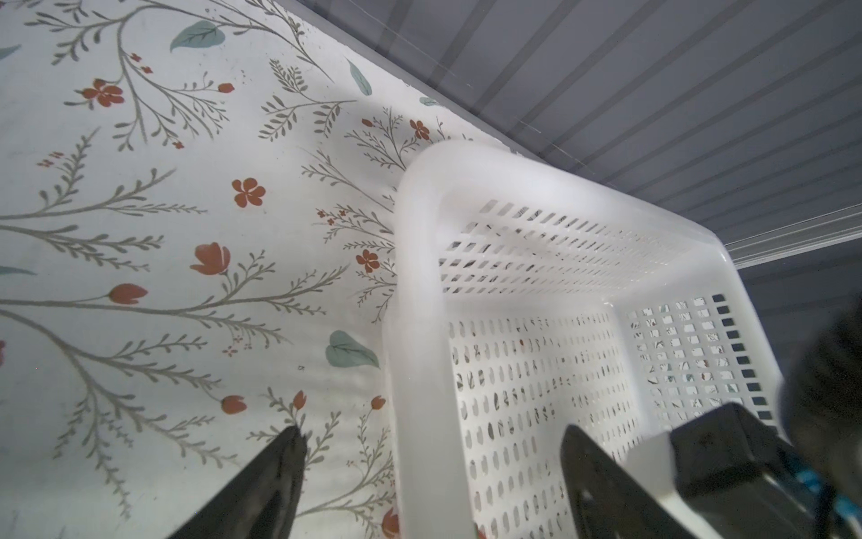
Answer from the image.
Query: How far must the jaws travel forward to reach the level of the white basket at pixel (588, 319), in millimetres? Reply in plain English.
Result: The gripper's remaining advance to be level with the white basket at pixel (588, 319) is 189mm.
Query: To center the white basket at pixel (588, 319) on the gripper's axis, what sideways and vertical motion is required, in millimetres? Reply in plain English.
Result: The sideways and vertical offset from the gripper's axis to the white basket at pixel (588, 319) is 159mm to the right and 92mm down.
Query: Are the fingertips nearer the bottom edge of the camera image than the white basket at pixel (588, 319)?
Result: Yes.
